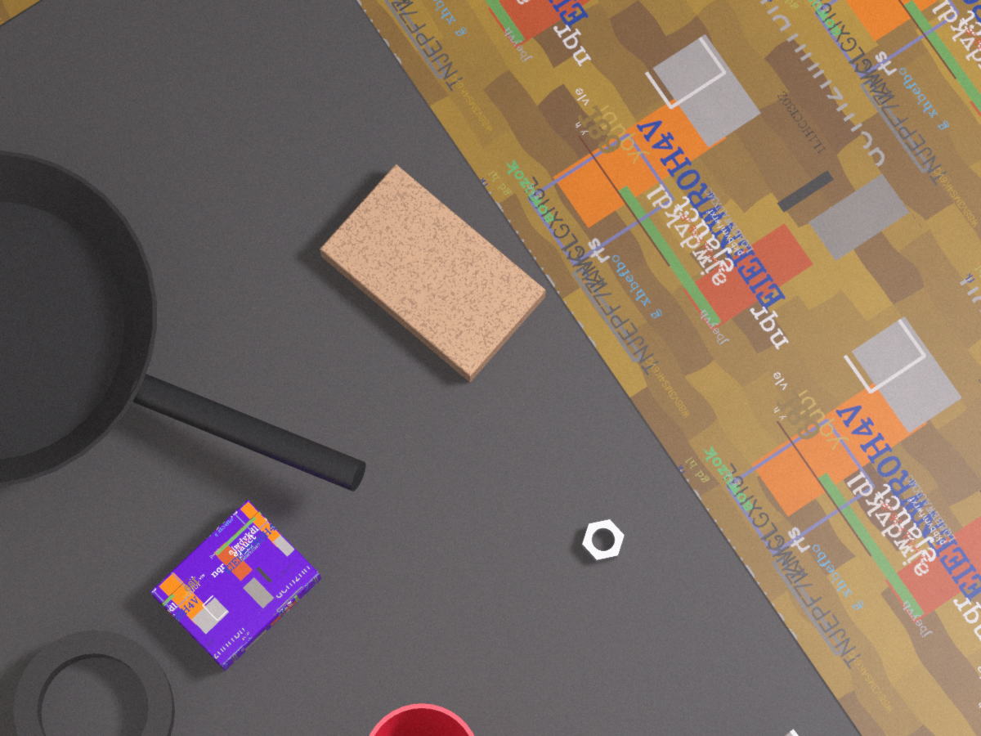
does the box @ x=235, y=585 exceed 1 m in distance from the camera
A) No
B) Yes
B)
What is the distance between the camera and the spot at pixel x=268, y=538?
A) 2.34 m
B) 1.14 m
A)
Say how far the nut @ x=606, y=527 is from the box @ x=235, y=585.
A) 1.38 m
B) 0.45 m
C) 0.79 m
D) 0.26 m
D)
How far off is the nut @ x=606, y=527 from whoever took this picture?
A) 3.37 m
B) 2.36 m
B)
